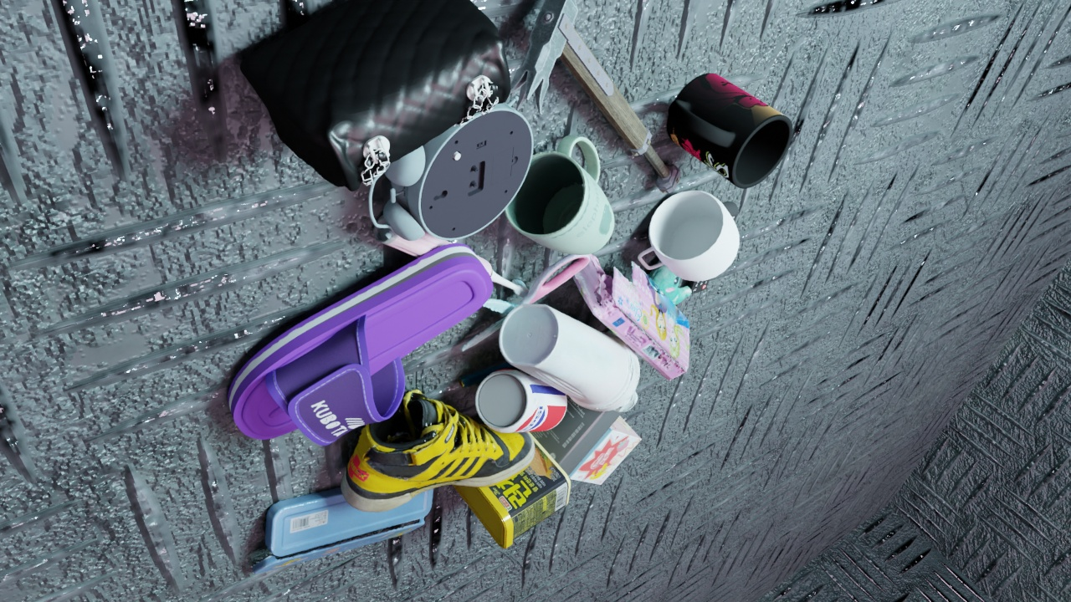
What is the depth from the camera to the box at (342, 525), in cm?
89.7
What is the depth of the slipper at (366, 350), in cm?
68.5
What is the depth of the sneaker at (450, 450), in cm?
85.8
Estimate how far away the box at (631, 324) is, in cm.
91.8
